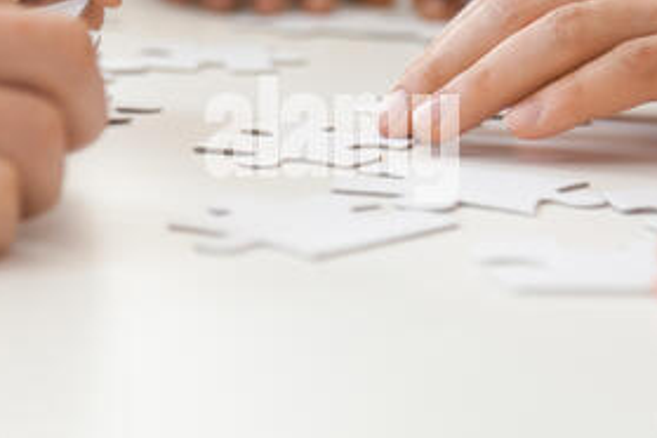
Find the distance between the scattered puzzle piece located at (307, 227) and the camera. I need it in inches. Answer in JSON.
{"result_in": 23.2}
